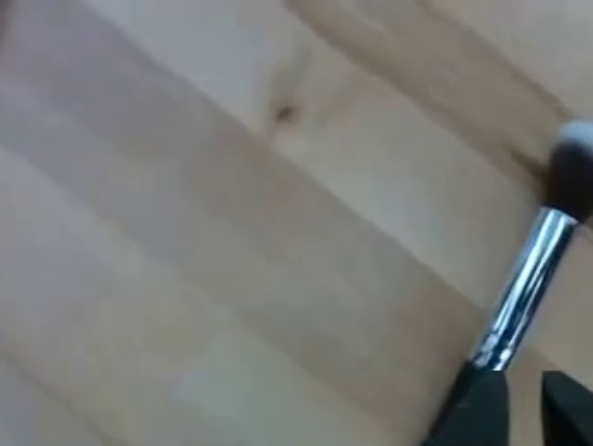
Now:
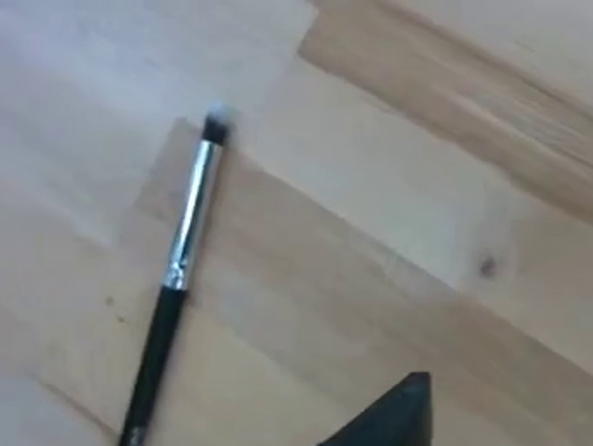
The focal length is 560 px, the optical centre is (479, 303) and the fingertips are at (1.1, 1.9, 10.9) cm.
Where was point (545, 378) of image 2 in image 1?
[337, 229]
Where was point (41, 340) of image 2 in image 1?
out of view
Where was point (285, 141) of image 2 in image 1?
out of view
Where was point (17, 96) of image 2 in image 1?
out of view
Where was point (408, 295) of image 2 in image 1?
[208, 138]
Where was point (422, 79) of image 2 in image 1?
out of view
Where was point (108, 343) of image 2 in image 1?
out of view
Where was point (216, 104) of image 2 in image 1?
out of view
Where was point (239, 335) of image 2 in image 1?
[25, 161]
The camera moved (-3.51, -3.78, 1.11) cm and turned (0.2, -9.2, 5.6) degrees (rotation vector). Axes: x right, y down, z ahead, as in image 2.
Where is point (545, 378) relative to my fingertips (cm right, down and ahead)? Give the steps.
Match in image 1: (337, 229)
Lens distortion: small
Without the rotation = (337, 229) rotated by (-0.2, 9.2, -5.6) degrees = (423, 243)
Shift in y = 243 − 378 = -135 px
Pixels from centre = 243 − 303 = -60 px
Depth = (focal length × move down − pixels from centre × move ahead) / shift = (560 × (-3.78) − (-60) × 1.11) / (-135) = (-2116.8 − (-66.6)) / (-135) = -2050.2 / (-135) = 15.2 cm
Right of the camera = (x − centre x) × depth / focal length = (545 − 479) × 15.2 / 560 = 1.8 cm
Down from the camera = (y − centre y) × depth / focal length = (378 − 303) × 15.2 / 560 = 2.0 cm
From the fingertips = (right, down, depth) − fingertips = (1.8, 2.0, 15.2) − (1.1, 1.9, 10.9) = (0.7, 0.1, 4.3) cm
Between the fingers? no
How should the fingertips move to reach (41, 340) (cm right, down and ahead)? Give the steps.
Match in image 1: out of view, so can't triangulate
Estimated depth ≈ 16.6 cm
Right of the camera ≈ -13.2 cm
Down from the camera ≈ 1.1 cm
From the fingertips = (right, down, depth) − fingertips = (-13.2, 1.1, 16.6) − (1.1, 1.9, 10.9) = (-14.3, -0.8, 5.7) cm
Between the fingers? no
